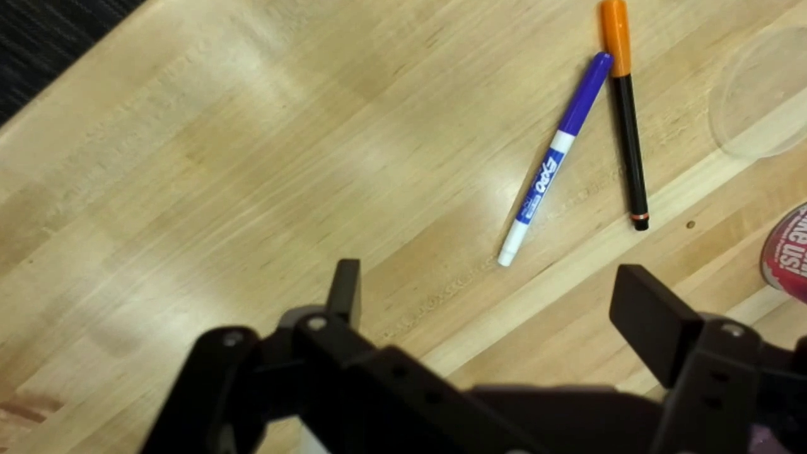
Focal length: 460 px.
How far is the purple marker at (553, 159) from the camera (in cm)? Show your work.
True size ≈ 13.6 cm
Edge pixels: (502, 265), (606, 51)
Apparent size = √((606 - 502)² + (265 - 51)²) = 238 px
Distance from the camera = focal length · true size / apparent size = 460 · 13.6 / 238 = 26.3 cm
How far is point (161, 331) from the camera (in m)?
0.28
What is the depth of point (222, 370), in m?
0.09
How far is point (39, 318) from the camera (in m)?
0.27
